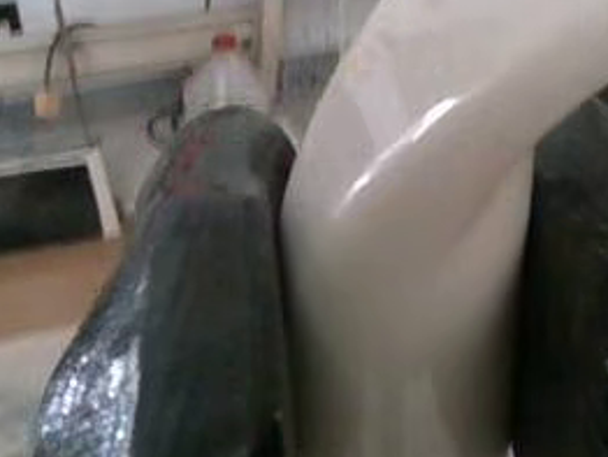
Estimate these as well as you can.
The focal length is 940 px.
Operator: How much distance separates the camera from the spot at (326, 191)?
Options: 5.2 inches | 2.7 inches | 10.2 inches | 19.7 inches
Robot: 2.7 inches
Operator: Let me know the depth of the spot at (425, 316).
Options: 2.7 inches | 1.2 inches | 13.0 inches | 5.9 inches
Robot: 2.7 inches
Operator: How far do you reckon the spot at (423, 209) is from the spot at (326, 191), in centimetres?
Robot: 0.8 centimetres
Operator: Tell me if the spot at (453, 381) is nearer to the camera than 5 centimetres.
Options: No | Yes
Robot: No
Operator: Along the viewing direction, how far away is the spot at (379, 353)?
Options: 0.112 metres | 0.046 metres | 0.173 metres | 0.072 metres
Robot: 0.072 metres
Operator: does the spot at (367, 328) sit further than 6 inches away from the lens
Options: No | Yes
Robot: No
